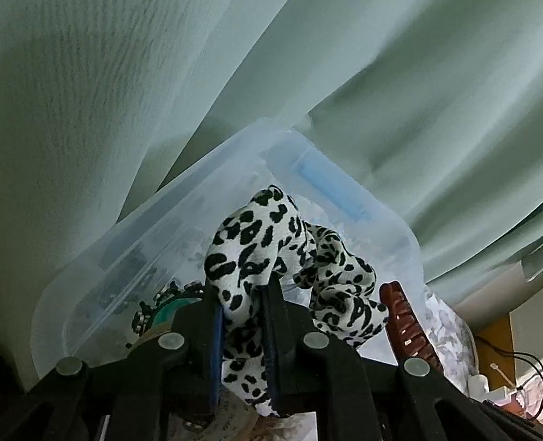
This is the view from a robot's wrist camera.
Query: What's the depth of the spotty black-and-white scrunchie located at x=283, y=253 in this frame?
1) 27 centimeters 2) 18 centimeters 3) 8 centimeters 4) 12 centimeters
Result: 4)
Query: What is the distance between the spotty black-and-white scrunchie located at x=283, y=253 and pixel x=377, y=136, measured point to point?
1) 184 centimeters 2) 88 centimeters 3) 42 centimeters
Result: 3)
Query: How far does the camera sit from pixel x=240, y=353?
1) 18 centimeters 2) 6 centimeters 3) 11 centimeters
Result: 3)
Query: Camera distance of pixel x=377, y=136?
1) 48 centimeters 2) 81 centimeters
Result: 1)
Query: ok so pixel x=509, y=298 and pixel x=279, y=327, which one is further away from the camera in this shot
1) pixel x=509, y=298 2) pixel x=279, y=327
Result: 1)
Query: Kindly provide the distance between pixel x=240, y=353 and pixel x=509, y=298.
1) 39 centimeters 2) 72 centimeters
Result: 2)
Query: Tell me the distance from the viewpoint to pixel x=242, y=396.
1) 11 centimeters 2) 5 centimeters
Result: 1)
